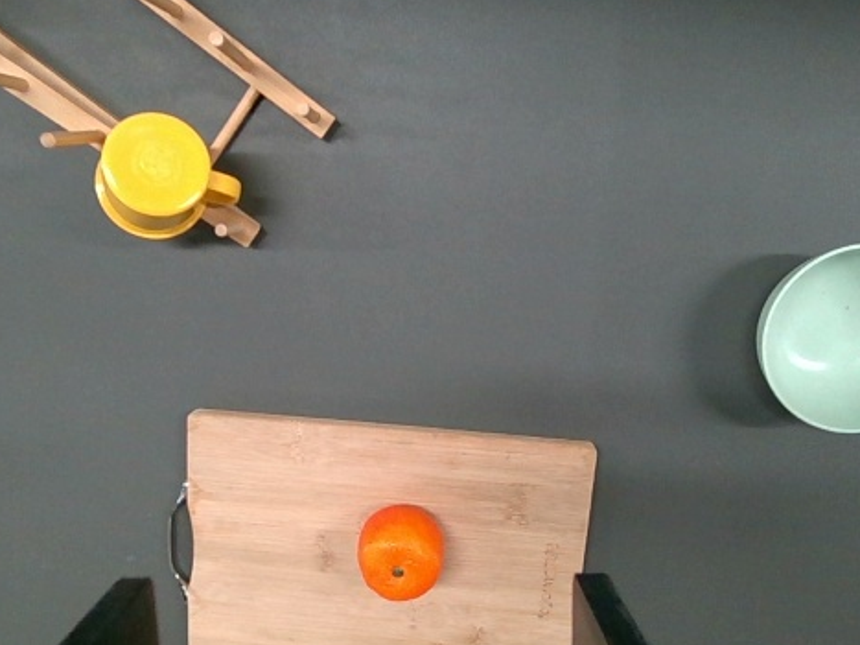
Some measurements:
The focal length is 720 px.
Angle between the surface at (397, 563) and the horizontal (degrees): 6
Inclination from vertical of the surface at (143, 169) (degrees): 63
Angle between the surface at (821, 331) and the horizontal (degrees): 1
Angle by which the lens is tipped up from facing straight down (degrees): 9
